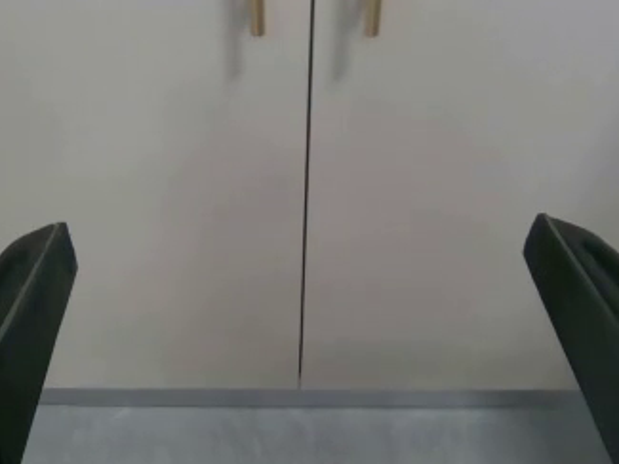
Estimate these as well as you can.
- What's the z-distance of pixel (96, 200) from the camera? Round it. Write numbers in words.
- Fifty-four centimetres.
- From where this photo was taken, how far away is the cabinet doors near (305, 128)? Round it. Write numbers in words.
- Fifty-one centimetres.
- Need depth of pixel (31, 200) from the camera. Round it. Write numbers in words.
- Fifty-four centimetres.
- In the actual world, pixel (608, 115) is how far from the cabinet doors near (305, 128)? Round it. Write numbers in words.
- Twenty-four centimetres.
- depth of pixel (269, 4)
Round it. Write numbers in words.
- Forty-five centimetres.
- How far does pixel (608, 115) lie from the point of view of this shot? Round it. Write numbers in words.
- Fifty-two centimetres.
- Depth-wise, pixel (63, 430) or pixel (391, 137): which comes first?
- Pixel (391, 137).
- Length of the straight line joining pixel (63, 430) and pixel (296, 246)? Round it. Write numbers in words.
- Forty-five centimetres.
